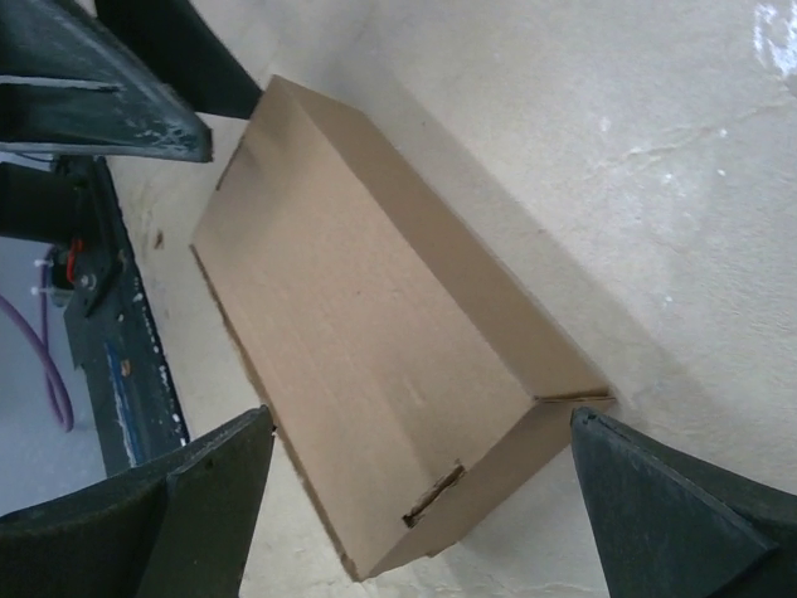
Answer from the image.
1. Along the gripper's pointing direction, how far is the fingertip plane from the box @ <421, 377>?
approx. 0.017 m
